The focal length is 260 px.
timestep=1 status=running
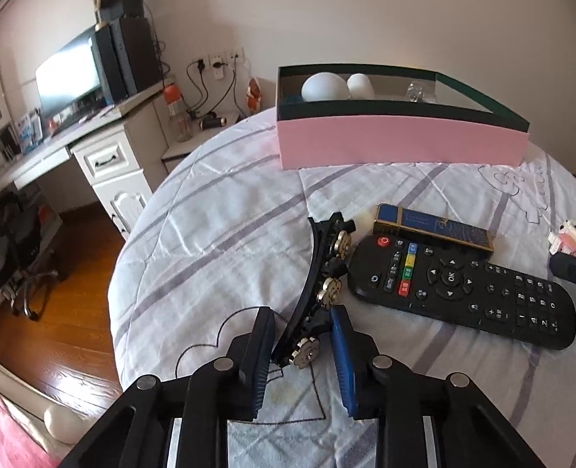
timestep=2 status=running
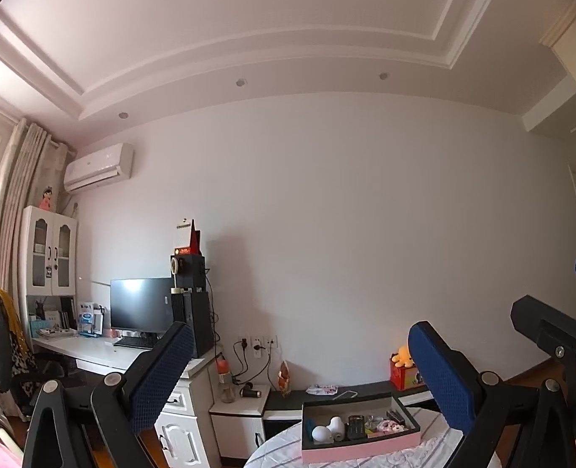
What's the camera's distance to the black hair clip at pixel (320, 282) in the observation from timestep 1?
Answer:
That's 11.7 cm.
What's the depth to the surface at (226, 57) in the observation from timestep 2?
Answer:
Around 149.8 cm.
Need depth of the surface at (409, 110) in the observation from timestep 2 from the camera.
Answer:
Its depth is about 180.1 cm.
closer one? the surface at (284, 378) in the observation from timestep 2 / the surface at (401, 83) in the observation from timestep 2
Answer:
The surface at (284, 378) in the observation from timestep 2 is the nearer one.
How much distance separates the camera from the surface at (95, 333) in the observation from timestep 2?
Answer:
Roughly 152.1 cm.
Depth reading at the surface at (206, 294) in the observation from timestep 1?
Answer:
The depth is 13.0 cm.
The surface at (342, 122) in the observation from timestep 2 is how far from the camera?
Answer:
The surface at (342, 122) in the observation from timestep 2 sits about 180.3 cm away.
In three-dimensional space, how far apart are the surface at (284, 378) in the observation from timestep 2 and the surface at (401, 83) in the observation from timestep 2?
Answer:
Approximately 228.6 cm.
